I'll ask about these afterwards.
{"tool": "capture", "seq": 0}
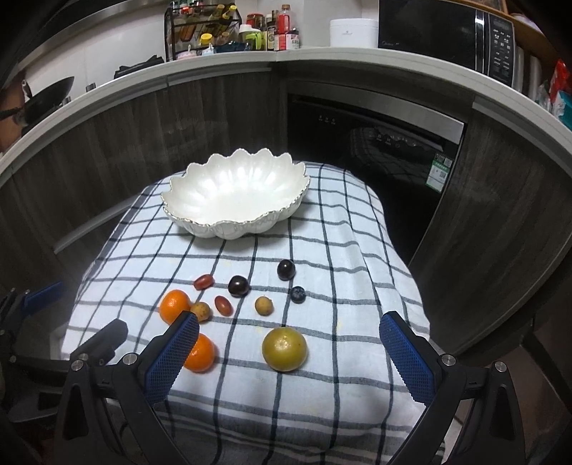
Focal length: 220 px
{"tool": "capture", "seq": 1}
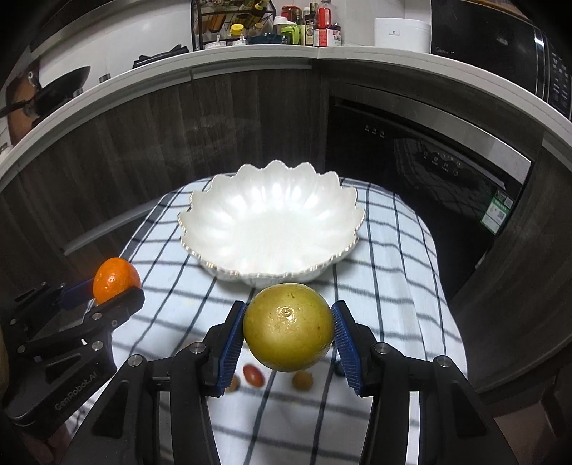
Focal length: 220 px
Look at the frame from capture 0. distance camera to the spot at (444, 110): 29.7 centimetres
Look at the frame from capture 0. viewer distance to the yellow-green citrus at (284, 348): 19.6 centimetres
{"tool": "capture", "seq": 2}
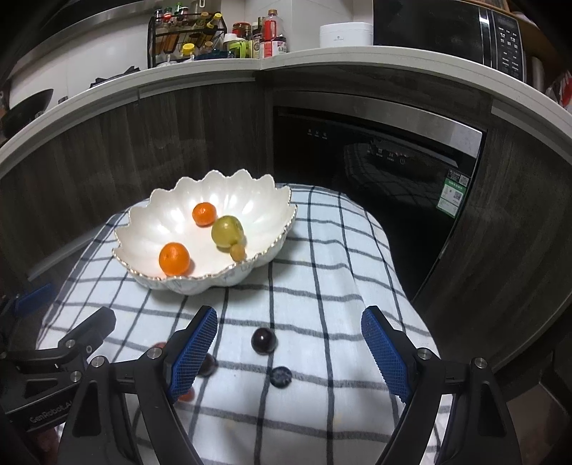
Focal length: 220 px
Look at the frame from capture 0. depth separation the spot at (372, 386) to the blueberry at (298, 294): 9.3 centimetres
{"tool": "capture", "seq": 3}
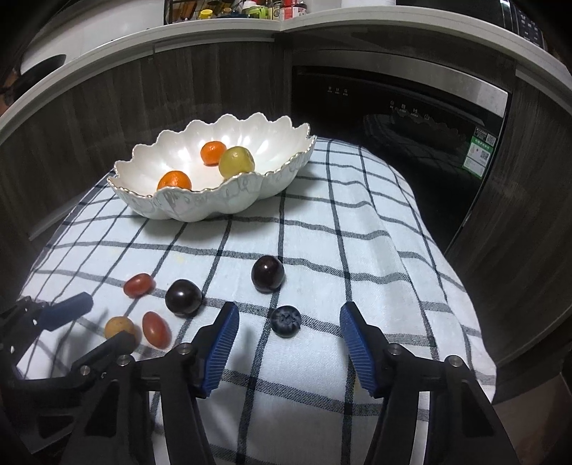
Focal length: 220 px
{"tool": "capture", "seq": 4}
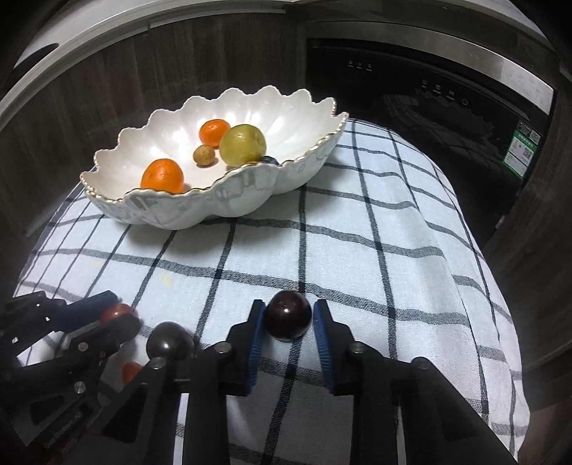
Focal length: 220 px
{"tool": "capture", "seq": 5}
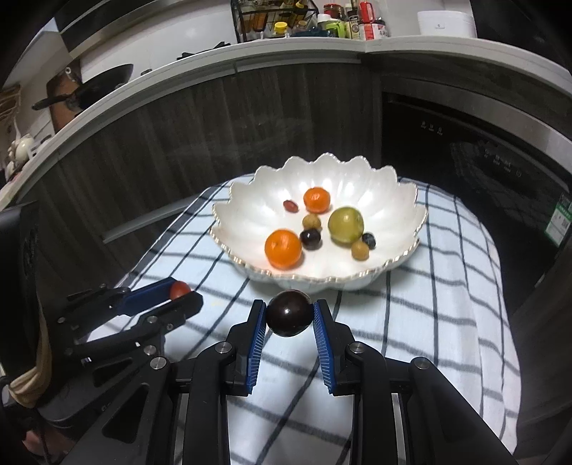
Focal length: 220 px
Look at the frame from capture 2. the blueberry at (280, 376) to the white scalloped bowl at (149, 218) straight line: 33.8 centimetres
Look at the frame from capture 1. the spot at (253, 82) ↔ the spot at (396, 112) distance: 38.3 centimetres
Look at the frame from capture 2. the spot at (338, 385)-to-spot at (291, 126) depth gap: 40.7 centimetres
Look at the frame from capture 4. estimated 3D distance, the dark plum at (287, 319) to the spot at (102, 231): 22.5 centimetres
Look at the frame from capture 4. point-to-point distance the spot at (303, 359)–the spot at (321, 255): 7.4 centimetres
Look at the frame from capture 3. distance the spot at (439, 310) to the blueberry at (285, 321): 11.7 centimetres
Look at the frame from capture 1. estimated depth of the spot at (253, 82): 48.0 centimetres
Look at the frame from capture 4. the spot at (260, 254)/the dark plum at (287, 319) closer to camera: The dark plum at (287, 319)
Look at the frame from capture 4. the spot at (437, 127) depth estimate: 28.6 centimetres
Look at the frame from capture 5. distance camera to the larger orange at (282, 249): 25.6 centimetres
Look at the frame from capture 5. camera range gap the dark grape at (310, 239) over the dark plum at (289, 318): 17.3 centimetres
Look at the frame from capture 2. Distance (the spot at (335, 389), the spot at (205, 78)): 72.4 centimetres
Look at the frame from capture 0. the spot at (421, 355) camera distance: 6.7 centimetres
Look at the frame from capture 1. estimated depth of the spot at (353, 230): 29.4 centimetres
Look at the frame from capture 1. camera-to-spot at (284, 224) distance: 38.6 centimetres
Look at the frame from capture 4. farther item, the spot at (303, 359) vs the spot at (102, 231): The spot at (102, 231)
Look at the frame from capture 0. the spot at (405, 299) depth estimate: 26.4 centimetres
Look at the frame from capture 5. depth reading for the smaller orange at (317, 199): 33.4 centimetres
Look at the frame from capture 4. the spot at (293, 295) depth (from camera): 11.4 centimetres
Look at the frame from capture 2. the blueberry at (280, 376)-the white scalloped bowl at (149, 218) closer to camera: The blueberry
